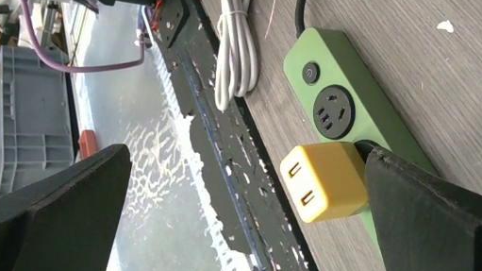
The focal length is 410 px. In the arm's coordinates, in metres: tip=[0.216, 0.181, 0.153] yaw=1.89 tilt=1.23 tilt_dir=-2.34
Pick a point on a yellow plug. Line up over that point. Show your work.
Yellow plug: pixel (323, 166)
Where the gripper would land: (447, 152)
Offset right in the image ≈ -0.037 m
Offset up in the image ≈ -0.007 m
Image right, in the arm's axes = (cos(yaw), sin(yaw)) = (cos(1.89), sin(1.89)) = (-0.314, 0.949)
Image up, in the arm's axes = (-sin(yaw), cos(yaw)) = (-0.949, -0.314)
Move = offset right × image right + offset up × image up = -0.037 × (-0.314, 0.949) + (-0.007) × (-0.949, -0.314) = (0.018, -0.033) m
Target = tip + move = (0.216, 0.181) + (0.018, -0.033) = (0.234, 0.148) m
Length of the move = √(0.018² + (-0.033)²) = 0.038 m
Already lined up (within 0.02 m)? 0.038 ≥ 0.02, so no
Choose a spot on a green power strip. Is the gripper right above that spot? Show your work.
Green power strip: pixel (353, 115)
Where the gripper would land: (447, 152)
Offset right in the image ≈ -0.045 m
Offset up in the image ≈ 0.023 m
Image right, in the arm's axes = (cos(yaw), sin(yaw)) = (cos(1.89), sin(1.89)) = (-0.314, 0.949)
Image up, in the arm's axes = (-sin(yaw), cos(yaw)) = (-0.949, -0.314)
Move = offset right × image right + offset up × image up = -0.045 × (-0.314, 0.949) + 0.023 × (-0.949, -0.314) = (-0.008, -0.050) m
Target = tip + move = (0.216, 0.181) + (-0.008, -0.050) = (0.208, 0.131) m
Length of the move = √((-0.008)² + (-0.050)²) = 0.051 m
Lined up (within 0.02 m)? 0.051 ≥ 0.02, so no
